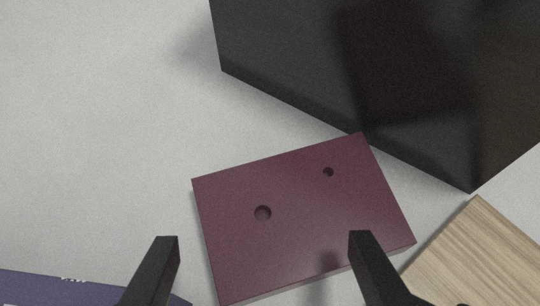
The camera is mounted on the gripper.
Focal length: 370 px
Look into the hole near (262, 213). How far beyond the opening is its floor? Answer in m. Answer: Roughly 0.007 meters.
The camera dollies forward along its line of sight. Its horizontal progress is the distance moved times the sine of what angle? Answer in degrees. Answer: Roughly 28 deg.
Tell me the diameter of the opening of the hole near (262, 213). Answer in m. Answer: Roughly 0.009 meters.
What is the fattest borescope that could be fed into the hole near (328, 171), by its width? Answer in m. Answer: Roughly 0.006 meters.
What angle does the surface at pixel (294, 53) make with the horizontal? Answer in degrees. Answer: Roughly 90 deg.
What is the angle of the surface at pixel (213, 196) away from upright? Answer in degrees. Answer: Roughly 90 deg.
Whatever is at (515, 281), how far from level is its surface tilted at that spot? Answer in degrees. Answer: Roughly 0 deg.
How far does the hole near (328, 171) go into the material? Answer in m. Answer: Roughly 0.008 meters.
